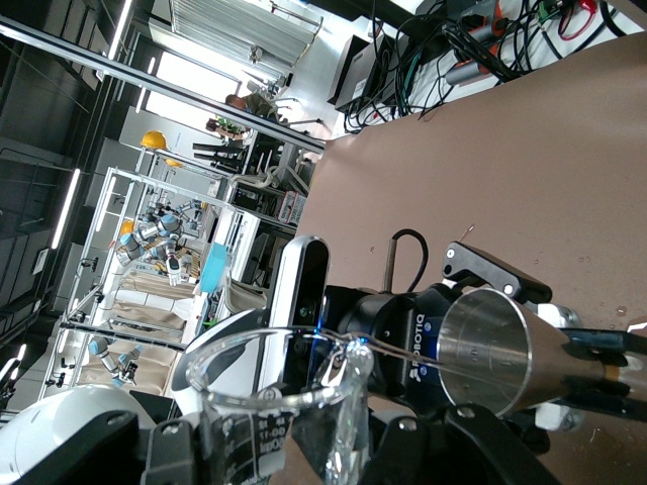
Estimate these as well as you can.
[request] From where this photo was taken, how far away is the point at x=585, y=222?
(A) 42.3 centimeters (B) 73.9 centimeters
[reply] A
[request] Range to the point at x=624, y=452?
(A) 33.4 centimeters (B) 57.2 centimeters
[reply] A
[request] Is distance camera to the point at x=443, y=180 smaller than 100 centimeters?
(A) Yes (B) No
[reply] A
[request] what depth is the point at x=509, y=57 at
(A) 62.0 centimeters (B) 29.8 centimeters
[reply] A
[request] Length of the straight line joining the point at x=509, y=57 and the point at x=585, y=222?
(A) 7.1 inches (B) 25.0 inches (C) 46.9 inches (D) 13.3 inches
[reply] D
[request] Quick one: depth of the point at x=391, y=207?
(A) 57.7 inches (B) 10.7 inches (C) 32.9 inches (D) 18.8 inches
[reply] C
